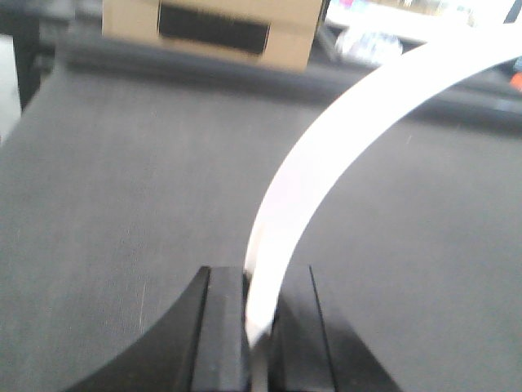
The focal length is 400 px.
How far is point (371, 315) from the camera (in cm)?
48.5
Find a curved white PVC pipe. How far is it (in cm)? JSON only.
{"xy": [403, 83], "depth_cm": 9.0}
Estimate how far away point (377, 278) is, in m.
0.539
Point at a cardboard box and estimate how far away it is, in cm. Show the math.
Location: (269, 33)
Edge pixels: (103, 35), (314, 35)
Apparent span = 314 - 103 = 211 px
True span ~ 44.2 cm
Distance = focal length * true span / apparent span = 400 * 44.2 / 211 = 83.8 cm
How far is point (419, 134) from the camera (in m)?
0.952
